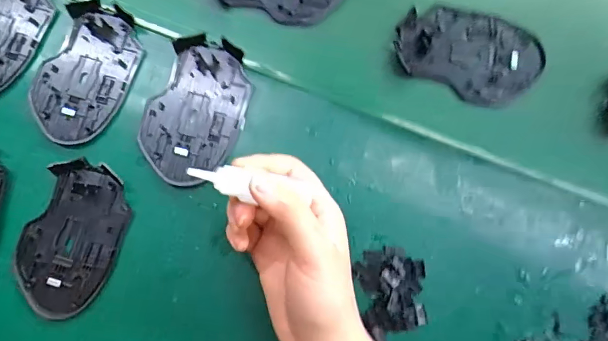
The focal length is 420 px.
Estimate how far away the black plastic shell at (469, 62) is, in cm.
33.5
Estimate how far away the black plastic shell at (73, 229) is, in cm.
31.8
